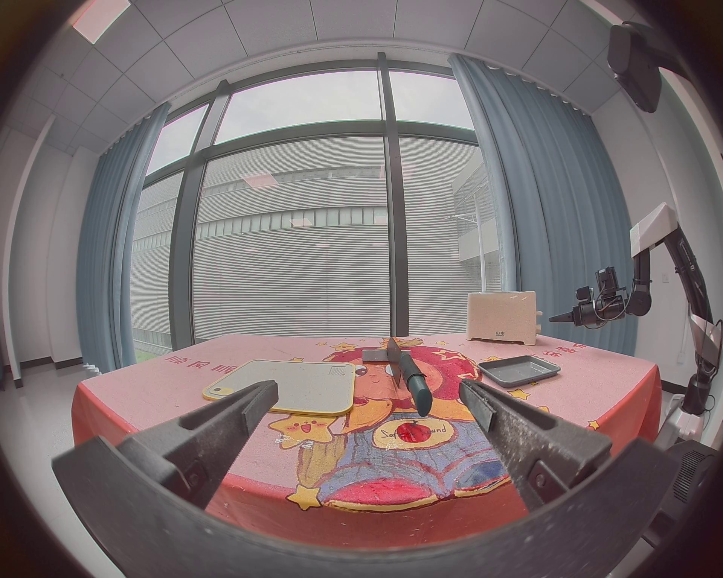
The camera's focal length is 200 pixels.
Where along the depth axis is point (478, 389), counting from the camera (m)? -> The depth is 0.083m.
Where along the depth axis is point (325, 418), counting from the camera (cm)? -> About 22.5cm from the camera.
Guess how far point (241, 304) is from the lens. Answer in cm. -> It's about 111.8cm away.
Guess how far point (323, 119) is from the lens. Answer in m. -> Close to 1.143m.
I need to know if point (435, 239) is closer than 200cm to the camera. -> yes
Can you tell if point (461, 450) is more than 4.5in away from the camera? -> yes
